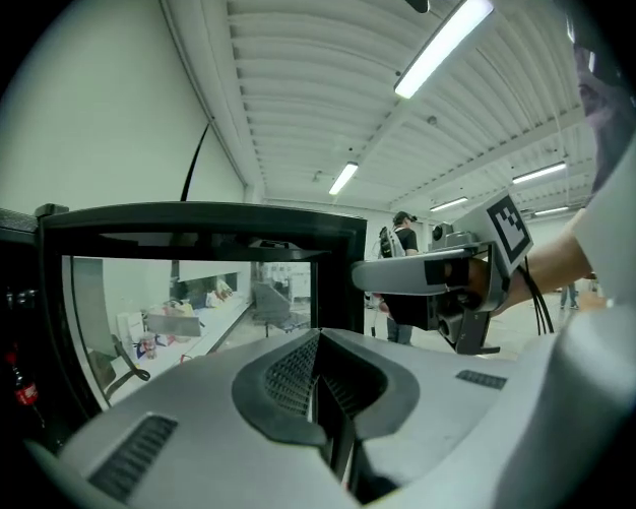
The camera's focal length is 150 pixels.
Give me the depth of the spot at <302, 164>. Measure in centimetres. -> 282.4 centimetres
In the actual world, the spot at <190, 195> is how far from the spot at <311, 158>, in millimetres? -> 2213 millimetres
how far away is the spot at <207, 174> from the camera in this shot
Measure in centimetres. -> 147.6 centimetres
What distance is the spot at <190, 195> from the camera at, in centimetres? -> 122.7 centimetres
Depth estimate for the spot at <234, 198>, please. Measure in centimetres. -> 242.5 centimetres
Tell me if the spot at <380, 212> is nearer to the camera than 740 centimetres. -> yes
